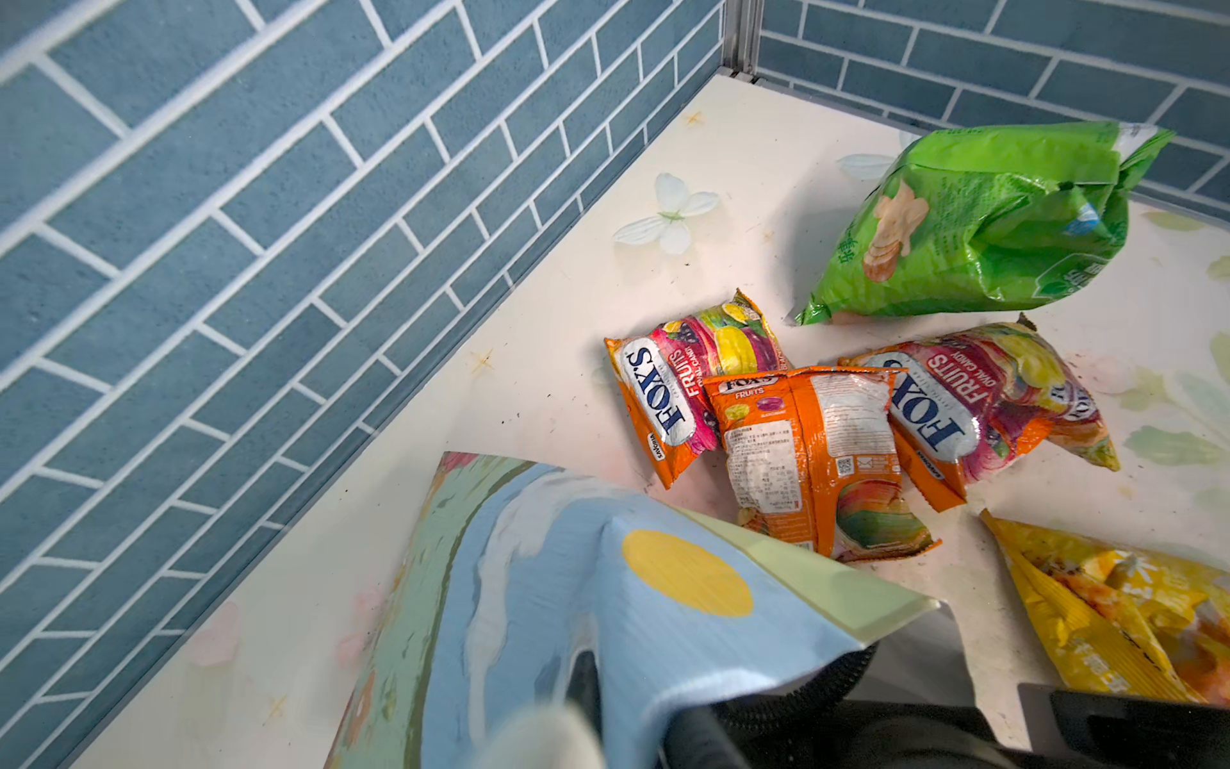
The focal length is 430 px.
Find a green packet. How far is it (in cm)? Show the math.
Location: (993, 220)
Opposite edges: (978, 128), (990, 309)
Span in pixels = √((990 − 978)² + (309 − 128)²) = 181 px
True span ≈ 11.7 cm
Depth = focal length × true span / span in pixels = 430 × 11.7 / 181 = 27.8 cm
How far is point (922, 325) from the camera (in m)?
0.373
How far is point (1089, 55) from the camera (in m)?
0.388
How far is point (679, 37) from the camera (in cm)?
49.9
